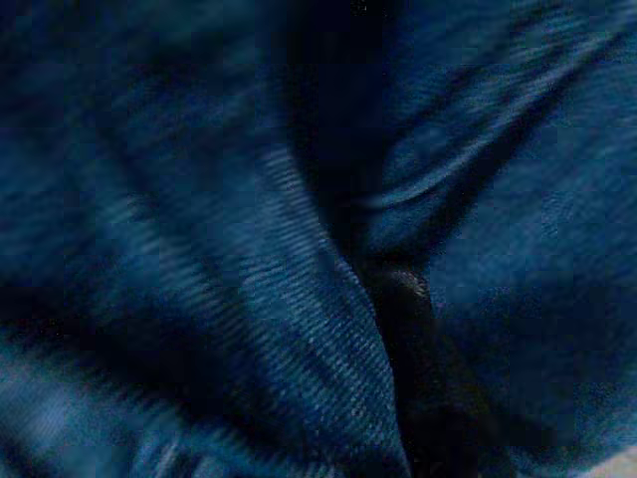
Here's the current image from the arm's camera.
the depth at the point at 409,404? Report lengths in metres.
around 0.061 m
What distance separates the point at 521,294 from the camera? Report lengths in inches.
around 3.7 in
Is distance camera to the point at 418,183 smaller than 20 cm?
yes
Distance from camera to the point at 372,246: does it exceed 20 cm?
no
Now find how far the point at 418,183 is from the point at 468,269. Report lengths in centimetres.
around 2.4 cm
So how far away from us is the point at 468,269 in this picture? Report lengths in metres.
around 0.091 m
